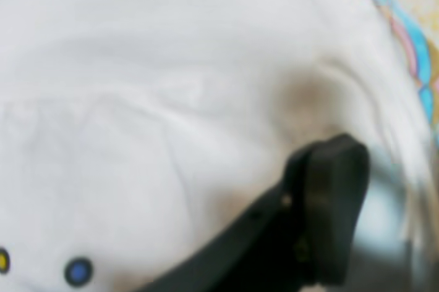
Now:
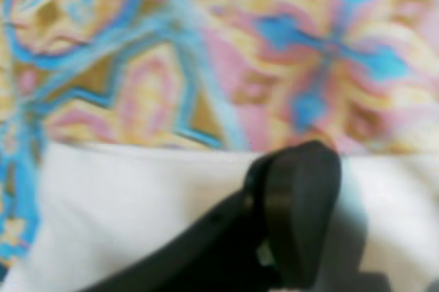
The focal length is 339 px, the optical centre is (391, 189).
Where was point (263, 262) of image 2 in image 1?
on the gripper
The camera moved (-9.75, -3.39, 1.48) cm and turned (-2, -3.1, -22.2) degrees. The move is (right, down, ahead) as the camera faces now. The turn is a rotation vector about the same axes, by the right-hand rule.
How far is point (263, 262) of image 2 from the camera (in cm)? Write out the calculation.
Same point in image 1: it moves with the camera, so can't triangulate
Estimated depth: about 8.5 cm
